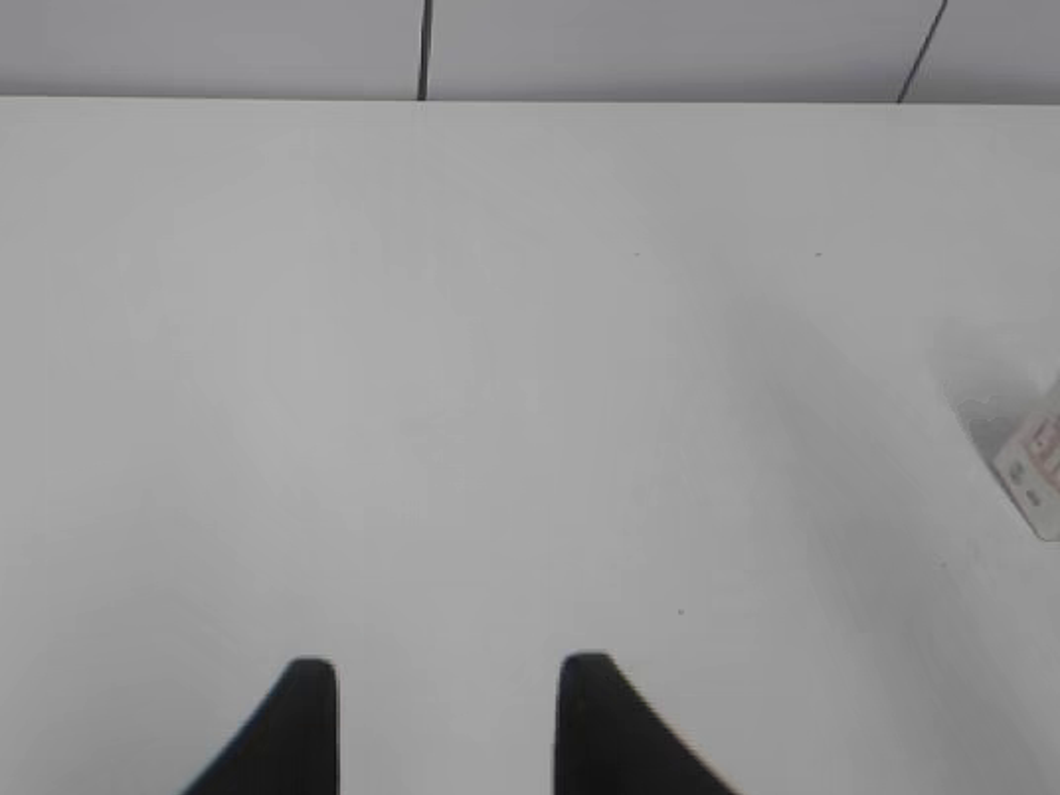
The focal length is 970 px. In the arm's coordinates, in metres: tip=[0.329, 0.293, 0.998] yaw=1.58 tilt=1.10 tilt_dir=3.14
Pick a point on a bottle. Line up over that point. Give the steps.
Bottle: pixel (1041, 461)
Spot straight below the gripper: below the image
Error right in the image ≈ 0.279 m
Error up in the image ≈ 0.237 m
Image right, in the arm's axes = (cos(yaw), sin(yaw)) = (cos(1.58), sin(1.58)) = (-0.009, 1.000)
Image up, in the arm's axes = (-sin(yaw), cos(yaw)) = (-1.000, -0.009)
Move = error right · image right + error up · image up = 0.279 · (-0.009, 1.000) + 0.237 · (-1.000, -0.009) = (-0.240, 0.277) m
Target = tip + move = (0.329, 0.293) + (-0.240, 0.277) = (0.089, 0.570) m
Length of the move = √((-0.240)² + 0.277²) = 0.367 m
Already lined up (within 0.02 m)? 0.367 ≥ 0.02, so no
